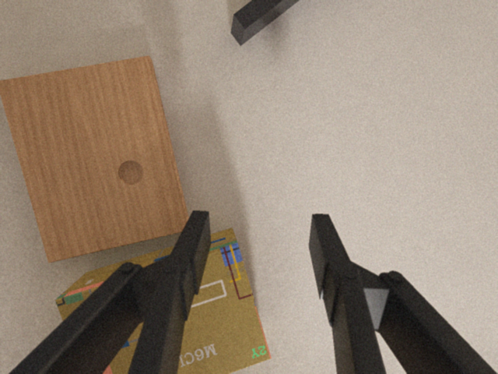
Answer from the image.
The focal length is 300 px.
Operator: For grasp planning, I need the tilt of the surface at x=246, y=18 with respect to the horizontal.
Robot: About 0°.
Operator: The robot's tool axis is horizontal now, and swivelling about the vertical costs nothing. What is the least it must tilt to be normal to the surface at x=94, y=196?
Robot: About 90°.
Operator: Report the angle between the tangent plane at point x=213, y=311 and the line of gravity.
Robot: About 90°.
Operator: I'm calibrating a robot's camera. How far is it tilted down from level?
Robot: About 81°.
